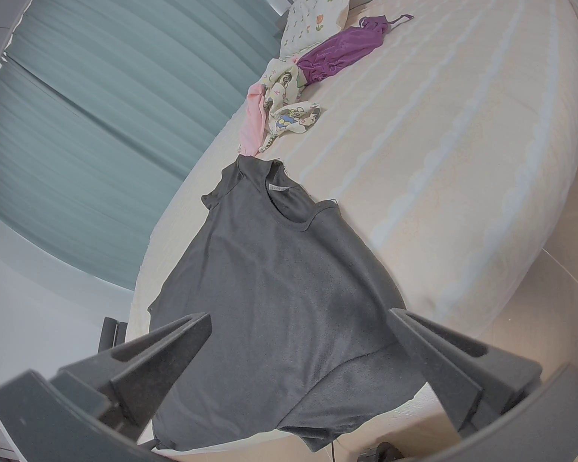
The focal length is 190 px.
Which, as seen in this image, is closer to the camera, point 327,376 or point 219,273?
point 327,376

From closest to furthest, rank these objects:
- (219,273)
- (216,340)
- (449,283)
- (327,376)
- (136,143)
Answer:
(449,283), (327,376), (216,340), (219,273), (136,143)

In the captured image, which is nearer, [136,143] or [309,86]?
[309,86]

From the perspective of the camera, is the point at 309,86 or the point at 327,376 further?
the point at 309,86

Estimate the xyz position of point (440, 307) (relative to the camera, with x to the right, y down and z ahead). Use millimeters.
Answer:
(104, 54, 108)

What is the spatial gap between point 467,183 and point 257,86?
45.3cm

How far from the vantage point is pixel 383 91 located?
0.761 feet

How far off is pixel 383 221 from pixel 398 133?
0.365 ft

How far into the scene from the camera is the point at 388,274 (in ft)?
0.456

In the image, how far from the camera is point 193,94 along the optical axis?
1.223 metres

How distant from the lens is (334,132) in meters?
0.272

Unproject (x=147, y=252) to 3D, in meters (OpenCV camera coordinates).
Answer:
(-1.017, 0.168, 1.207)

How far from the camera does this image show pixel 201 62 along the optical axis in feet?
3.581

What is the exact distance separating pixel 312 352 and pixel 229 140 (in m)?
0.848

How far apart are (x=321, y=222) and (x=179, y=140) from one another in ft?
5.603

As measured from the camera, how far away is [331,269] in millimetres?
175

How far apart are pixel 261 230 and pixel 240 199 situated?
0.126 metres

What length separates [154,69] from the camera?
0.989 meters

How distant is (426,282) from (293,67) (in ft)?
1.445

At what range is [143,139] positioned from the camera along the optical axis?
4.167ft

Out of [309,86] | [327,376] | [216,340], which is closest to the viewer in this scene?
[327,376]

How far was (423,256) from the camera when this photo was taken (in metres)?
0.128

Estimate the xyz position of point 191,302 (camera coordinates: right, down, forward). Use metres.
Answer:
(-0.194, 0.143, 0.354)
